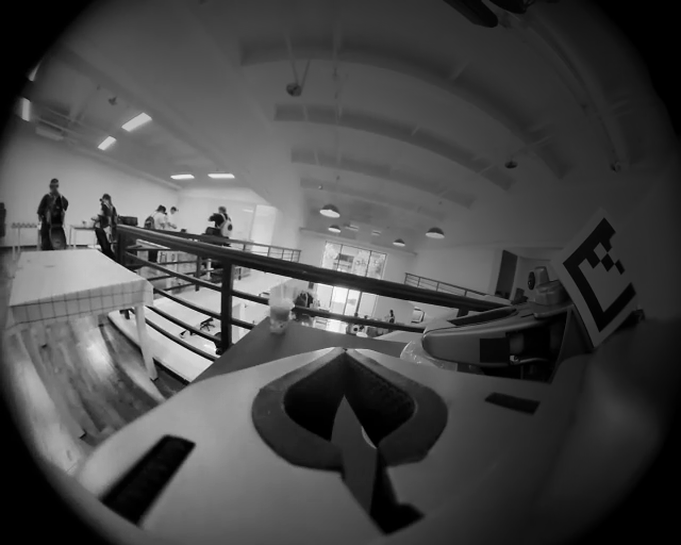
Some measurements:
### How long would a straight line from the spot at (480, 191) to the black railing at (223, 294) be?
5.70 m

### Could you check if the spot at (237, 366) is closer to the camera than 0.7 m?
yep

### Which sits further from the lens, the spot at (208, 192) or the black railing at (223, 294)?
the spot at (208, 192)

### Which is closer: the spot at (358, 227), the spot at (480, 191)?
the spot at (480, 191)

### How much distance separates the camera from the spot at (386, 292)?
0.81 m

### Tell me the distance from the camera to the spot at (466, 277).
4.26 m

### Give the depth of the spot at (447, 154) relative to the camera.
2.63 m

